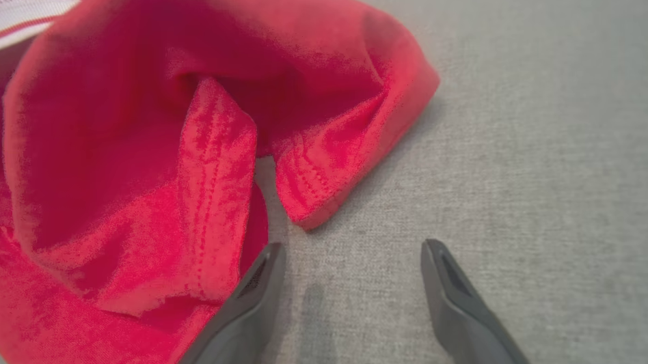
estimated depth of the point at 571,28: 15.2 centimetres
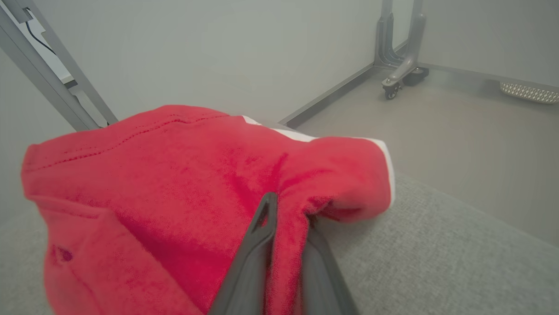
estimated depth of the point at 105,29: 39.8 centimetres
